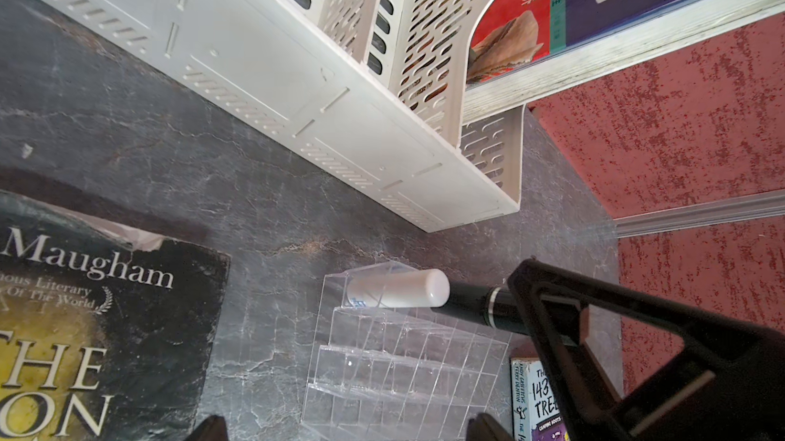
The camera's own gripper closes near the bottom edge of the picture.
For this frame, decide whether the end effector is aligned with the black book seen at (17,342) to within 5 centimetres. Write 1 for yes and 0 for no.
0
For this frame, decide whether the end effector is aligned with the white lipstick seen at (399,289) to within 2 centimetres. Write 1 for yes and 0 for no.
0
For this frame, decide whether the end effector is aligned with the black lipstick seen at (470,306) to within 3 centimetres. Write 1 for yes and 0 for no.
0
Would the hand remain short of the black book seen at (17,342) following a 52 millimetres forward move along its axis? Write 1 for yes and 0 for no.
0
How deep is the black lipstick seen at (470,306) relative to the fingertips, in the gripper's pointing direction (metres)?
0.077 metres
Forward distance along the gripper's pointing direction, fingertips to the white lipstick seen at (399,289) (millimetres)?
86 millimetres
